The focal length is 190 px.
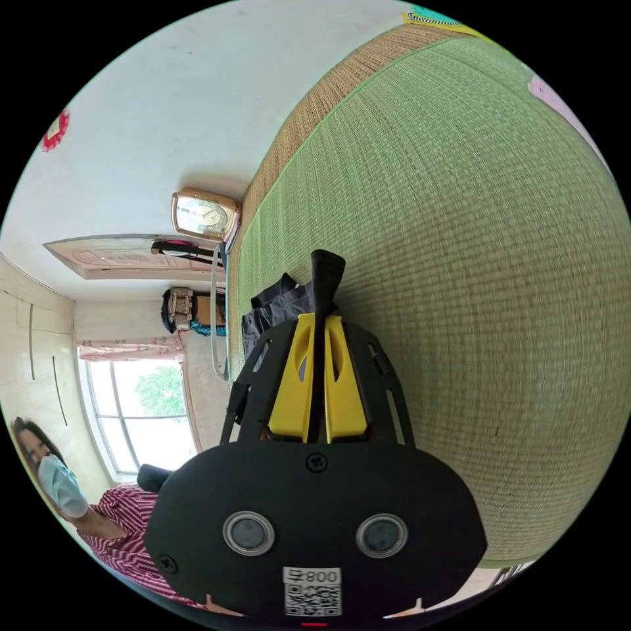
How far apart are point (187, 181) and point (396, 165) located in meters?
1.028

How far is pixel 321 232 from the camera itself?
0.319 meters

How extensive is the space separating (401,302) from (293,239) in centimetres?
30.8

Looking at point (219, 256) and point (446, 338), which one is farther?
point (219, 256)

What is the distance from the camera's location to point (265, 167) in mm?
594

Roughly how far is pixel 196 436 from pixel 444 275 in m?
4.356

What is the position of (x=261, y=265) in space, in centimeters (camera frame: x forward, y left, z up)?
(59.8, 19.8, 19.0)

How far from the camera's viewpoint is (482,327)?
0.416 ft

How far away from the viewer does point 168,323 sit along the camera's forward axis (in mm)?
2039

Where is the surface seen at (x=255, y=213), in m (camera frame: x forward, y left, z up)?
(0.679, 0.269, 0.453)

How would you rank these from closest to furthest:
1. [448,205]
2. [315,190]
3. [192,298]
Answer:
1. [448,205]
2. [315,190]
3. [192,298]

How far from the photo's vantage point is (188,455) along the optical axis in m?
2.747

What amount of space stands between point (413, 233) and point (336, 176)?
0.205 m

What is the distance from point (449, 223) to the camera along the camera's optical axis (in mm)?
144

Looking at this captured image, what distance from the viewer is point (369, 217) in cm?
22.9

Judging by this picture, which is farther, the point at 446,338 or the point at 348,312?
the point at 348,312

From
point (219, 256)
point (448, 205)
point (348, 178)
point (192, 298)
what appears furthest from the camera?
point (192, 298)

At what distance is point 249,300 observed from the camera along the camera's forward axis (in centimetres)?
72.3

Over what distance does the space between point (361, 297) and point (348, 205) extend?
15.3 cm

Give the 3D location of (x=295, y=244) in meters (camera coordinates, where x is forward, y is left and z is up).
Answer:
(0.398, 0.054, 0.173)

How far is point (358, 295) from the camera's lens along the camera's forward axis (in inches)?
9.87

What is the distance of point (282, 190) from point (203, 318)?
263.2 cm

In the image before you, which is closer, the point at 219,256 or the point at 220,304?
the point at 219,256
